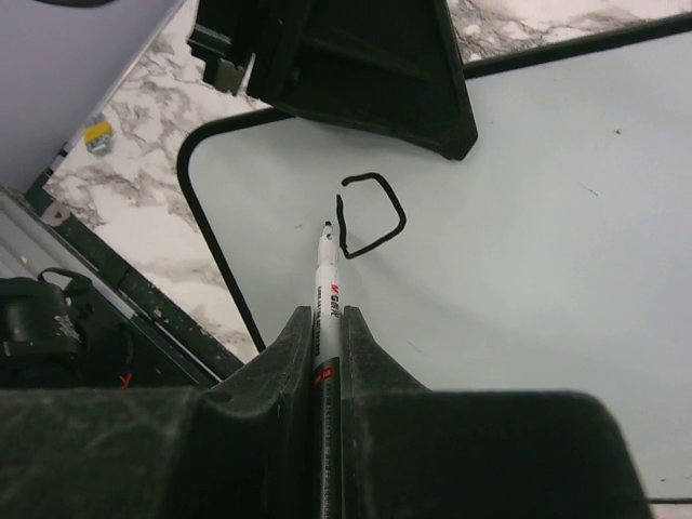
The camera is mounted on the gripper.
Taking pixel (135, 381) as the reference, pixel (30, 182) is farther away by 5.1 inches.
Taking pixel (631, 264) as the reference, pixel (103, 348) is farther away by 8.1 inches.
Taking pixel (581, 165) as the reference, pixel (23, 361) is farther away by 5.1 inches.
Pixel (449, 157) has a depth from the camera of 6.5 inches.
